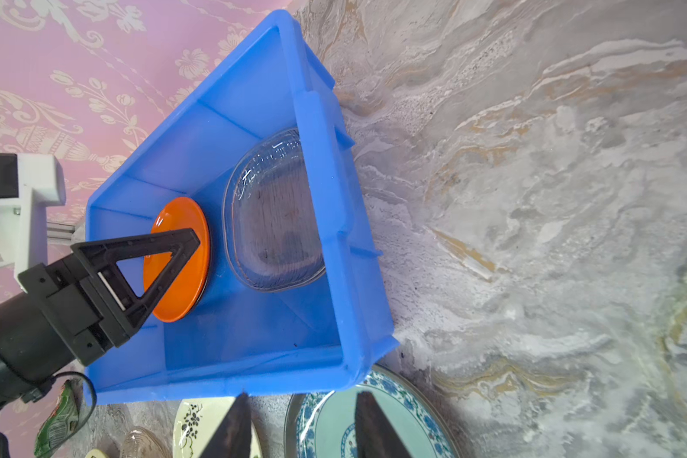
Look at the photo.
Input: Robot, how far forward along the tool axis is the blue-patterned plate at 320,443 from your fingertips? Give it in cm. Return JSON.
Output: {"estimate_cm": 9.7}
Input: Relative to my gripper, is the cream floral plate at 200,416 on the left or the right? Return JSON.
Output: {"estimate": "left"}
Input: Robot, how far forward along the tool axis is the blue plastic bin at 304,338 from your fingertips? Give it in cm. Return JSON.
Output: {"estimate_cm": 15.0}
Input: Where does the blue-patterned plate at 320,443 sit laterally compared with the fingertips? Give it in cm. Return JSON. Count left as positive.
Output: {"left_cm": -1.9}
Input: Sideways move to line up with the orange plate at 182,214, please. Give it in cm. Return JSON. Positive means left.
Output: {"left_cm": 15.2}
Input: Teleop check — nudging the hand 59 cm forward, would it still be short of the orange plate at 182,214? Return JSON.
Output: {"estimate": false}
